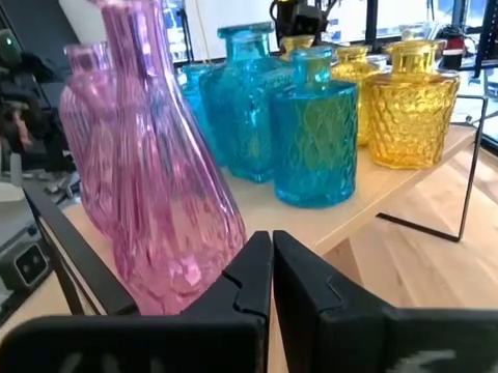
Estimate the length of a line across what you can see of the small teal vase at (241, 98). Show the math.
Physical size: about 12.4 cm
Edges: (228, 168), (257, 23)
Size in the image = sqrt((257 - 228)^2 + (168 - 23)^2) = 148 px
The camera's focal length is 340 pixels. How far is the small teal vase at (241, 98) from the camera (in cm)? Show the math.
Distance = focal length * physical size / size in the image = 340 * 12.4 / 148 = 28.5 cm
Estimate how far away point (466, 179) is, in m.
0.564
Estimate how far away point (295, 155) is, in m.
0.236
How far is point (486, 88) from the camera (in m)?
3.031
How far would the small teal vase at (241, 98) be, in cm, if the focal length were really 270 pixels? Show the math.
Distance = focal length * physical size / size in the image = 270 * 12.4 / 148 = 22.6 cm
